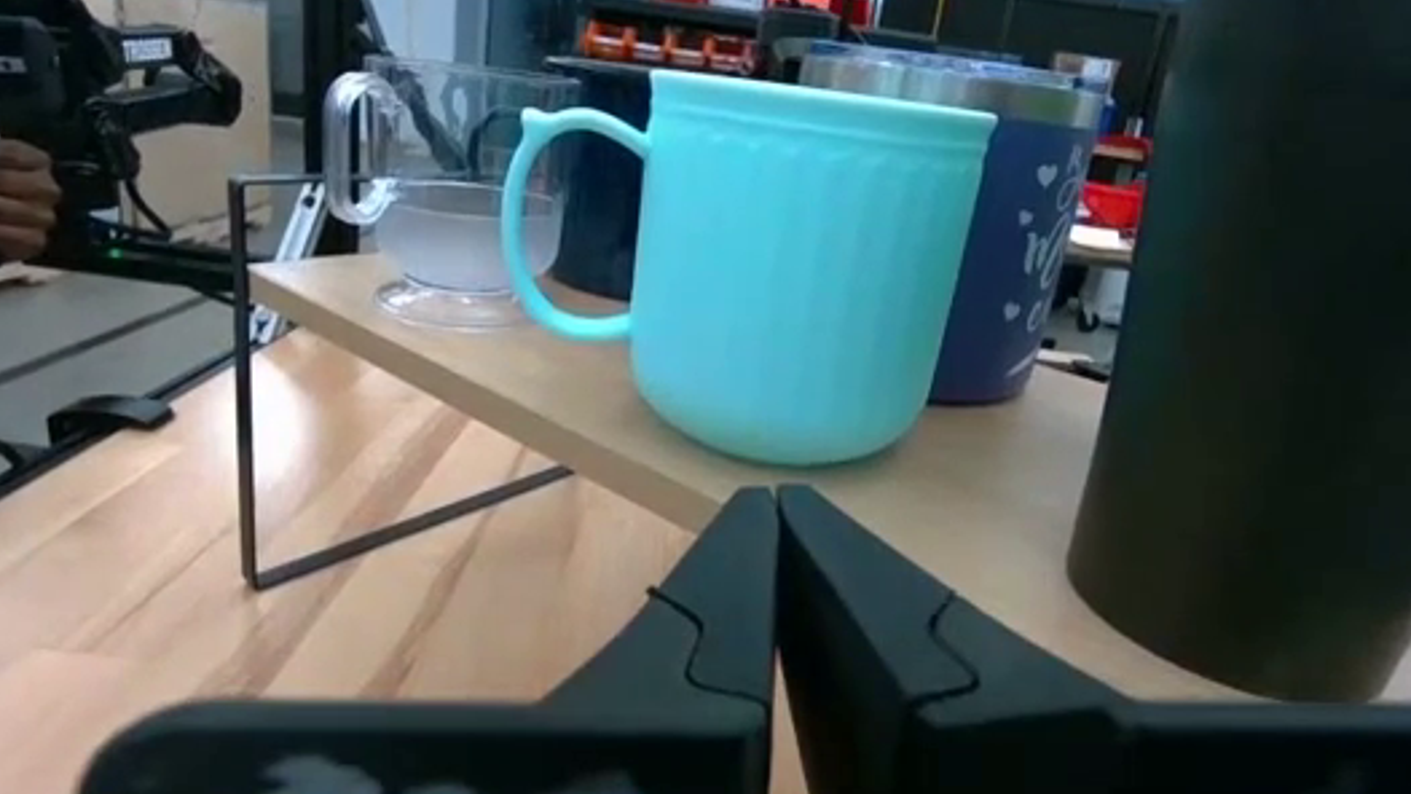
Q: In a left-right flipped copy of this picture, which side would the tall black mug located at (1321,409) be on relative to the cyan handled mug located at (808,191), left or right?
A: Left.
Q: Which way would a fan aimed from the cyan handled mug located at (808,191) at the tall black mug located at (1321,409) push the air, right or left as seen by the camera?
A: Right.
